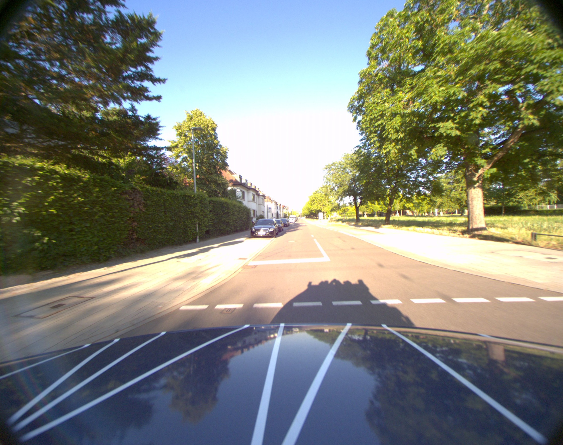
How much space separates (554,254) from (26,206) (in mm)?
14349

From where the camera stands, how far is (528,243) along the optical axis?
7.20m

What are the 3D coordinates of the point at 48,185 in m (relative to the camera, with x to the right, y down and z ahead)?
(-5.73, -0.97, 4.84)

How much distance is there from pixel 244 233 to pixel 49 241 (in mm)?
15811

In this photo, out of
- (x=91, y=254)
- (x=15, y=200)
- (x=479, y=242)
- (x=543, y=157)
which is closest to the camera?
(x=15, y=200)

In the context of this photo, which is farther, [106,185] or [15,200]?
[106,185]

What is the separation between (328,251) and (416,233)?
8.06m

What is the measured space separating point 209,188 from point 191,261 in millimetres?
13228

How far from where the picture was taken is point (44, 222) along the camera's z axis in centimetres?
483

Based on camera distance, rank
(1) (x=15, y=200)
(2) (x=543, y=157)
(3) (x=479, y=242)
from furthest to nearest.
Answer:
(2) (x=543, y=157)
(3) (x=479, y=242)
(1) (x=15, y=200)

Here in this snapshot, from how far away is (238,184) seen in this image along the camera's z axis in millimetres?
31107

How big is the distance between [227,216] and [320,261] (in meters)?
11.3

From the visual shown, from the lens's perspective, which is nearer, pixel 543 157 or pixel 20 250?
pixel 20 250

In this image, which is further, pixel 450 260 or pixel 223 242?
pixel 223 242

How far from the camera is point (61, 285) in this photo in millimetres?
5029

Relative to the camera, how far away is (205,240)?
1337 centimetres

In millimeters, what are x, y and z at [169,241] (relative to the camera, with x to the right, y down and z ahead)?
(-5636, 833, 9816)

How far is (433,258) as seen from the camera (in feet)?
21.6

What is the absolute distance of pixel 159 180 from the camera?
12.2 m

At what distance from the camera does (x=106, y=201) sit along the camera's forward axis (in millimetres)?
6374

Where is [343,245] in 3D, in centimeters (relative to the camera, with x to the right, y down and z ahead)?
(321, 109, 1044)

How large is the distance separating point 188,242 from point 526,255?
14.0 meters

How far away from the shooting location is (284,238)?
16133 mm
